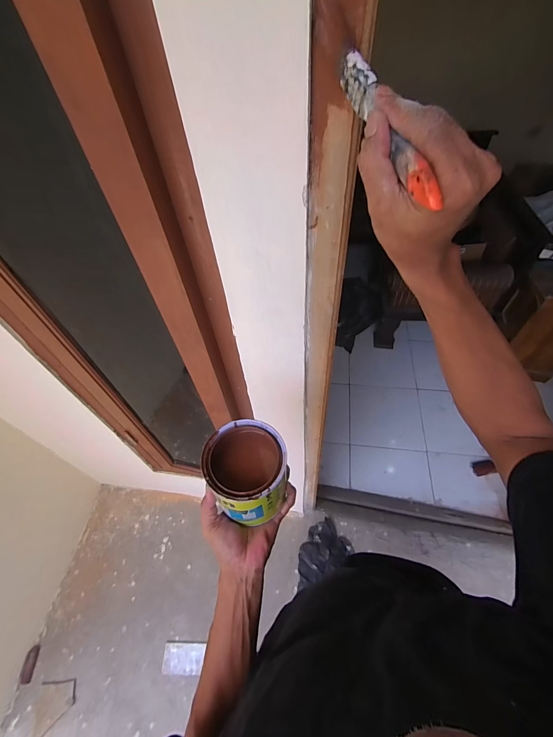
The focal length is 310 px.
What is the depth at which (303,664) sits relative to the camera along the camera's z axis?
0.914 ft

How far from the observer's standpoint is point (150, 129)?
12.35 inches

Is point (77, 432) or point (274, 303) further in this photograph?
point (77, 432)

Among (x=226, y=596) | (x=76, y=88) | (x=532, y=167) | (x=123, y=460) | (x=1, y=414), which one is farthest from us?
(x=532, y=167)

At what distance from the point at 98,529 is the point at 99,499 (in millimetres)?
123

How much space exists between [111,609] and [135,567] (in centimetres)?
14.5

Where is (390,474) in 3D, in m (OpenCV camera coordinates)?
(0.557, 0.516, 1.532)

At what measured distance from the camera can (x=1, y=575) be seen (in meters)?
1.070

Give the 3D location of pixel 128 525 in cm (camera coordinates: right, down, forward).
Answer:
(-63.7, 67.2, 135.0)

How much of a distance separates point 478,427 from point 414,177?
274 millimetres

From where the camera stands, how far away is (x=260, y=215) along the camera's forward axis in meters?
0.358

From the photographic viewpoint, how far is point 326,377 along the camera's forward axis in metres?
0.591

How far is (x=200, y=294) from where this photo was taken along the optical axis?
47.9cm

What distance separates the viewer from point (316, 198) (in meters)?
0.340

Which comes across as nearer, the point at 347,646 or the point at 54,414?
the point at 347,646

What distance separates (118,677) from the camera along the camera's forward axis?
42.30 inches

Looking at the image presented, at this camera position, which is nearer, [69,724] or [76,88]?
[76,88]

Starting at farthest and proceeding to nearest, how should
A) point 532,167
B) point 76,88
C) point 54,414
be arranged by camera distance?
point 532,167, point 54,414, point 76,88

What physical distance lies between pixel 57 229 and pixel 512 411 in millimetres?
1343

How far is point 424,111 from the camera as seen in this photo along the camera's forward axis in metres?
0.199

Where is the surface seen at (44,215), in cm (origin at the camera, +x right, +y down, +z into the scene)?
(-75.2, -49.7, 101.9)

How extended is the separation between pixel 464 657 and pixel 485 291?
1.833 metres

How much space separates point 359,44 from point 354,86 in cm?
4.2
